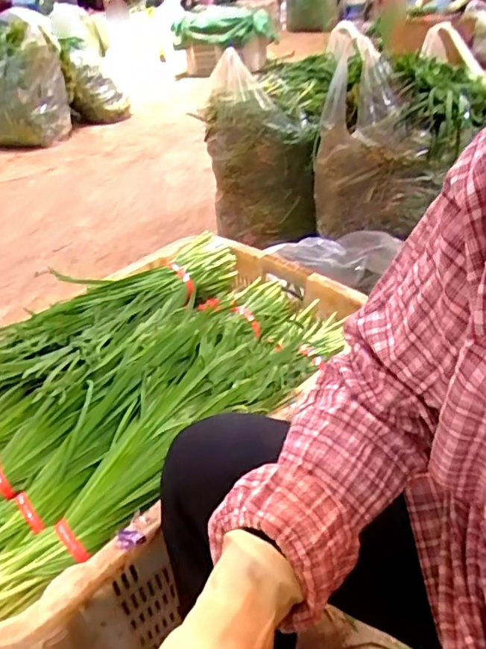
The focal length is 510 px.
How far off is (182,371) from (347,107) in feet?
2.460

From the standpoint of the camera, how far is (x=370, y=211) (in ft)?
3.712

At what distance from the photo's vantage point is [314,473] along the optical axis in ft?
1.191

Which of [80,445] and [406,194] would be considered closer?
[80,445]

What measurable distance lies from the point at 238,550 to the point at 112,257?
4.826 feet

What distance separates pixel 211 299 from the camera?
0.956 metres

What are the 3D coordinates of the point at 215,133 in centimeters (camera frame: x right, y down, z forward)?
(-7.3, -50.3, 134.7)

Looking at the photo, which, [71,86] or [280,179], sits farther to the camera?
[71,86]

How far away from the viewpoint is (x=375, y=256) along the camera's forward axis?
1.164 meters

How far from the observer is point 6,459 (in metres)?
0.646

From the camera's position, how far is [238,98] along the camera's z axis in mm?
1286

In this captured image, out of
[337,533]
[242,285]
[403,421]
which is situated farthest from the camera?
[242,285]

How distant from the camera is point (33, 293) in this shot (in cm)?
154.1

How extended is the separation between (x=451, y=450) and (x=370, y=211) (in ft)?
2.925

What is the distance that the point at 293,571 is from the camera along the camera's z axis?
0.322 metres

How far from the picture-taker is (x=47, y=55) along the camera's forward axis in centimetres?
234.2

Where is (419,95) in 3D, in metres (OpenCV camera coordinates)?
(0.361, -0.470, 1.050)

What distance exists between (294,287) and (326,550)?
691mm

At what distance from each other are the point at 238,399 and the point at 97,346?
240 millimetres

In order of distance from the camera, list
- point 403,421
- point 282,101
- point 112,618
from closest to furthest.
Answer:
point 403,421 → point 112,618 → point 282,101

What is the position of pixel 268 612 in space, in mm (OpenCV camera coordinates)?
(15, 172, 306)

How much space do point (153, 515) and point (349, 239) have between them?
826 millimetres

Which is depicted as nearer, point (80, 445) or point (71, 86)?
point (80, 445)
